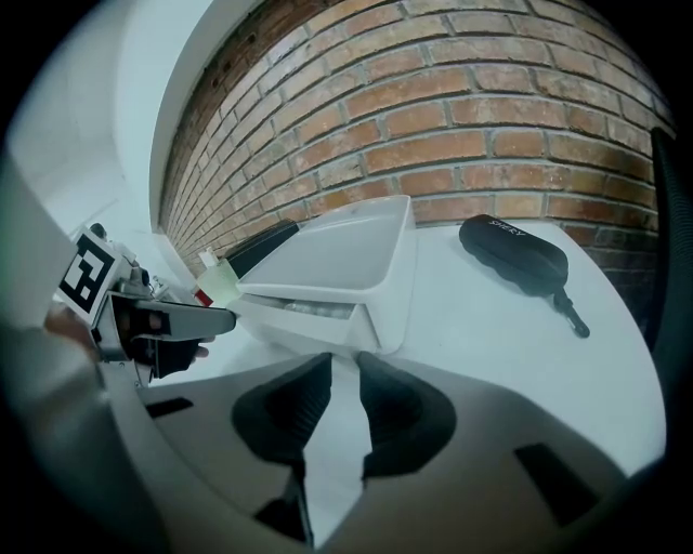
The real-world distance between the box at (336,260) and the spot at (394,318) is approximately 73 mm.
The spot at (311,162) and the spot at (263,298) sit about 333 mm from each other.
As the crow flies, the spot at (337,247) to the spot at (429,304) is 122 mm.
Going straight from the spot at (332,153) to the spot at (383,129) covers 117 mm.
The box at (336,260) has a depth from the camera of 150 mm.
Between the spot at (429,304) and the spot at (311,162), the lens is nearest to the spot at (429,304).
